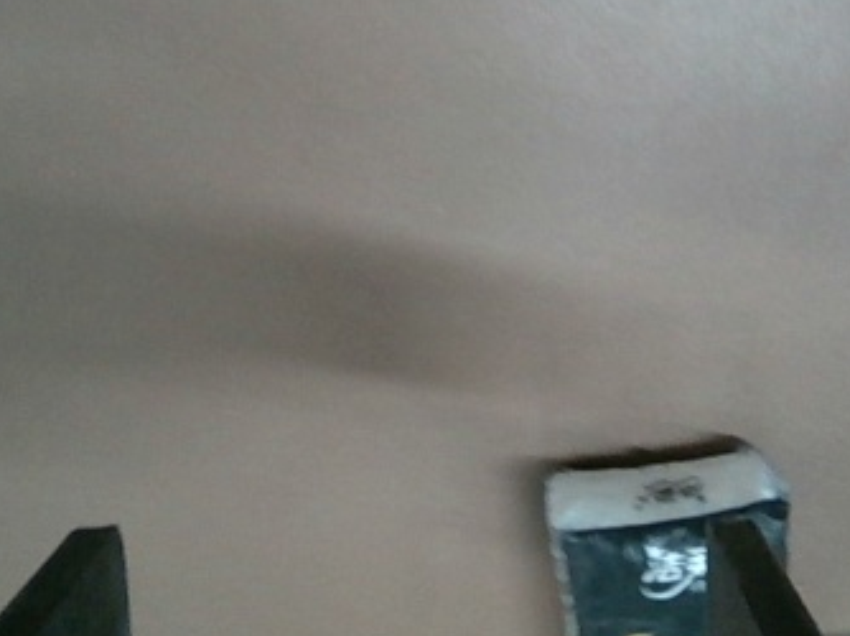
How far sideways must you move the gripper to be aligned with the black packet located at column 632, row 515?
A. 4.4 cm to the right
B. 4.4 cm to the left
A.
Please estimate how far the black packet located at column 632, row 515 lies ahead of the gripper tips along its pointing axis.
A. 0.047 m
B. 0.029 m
A.
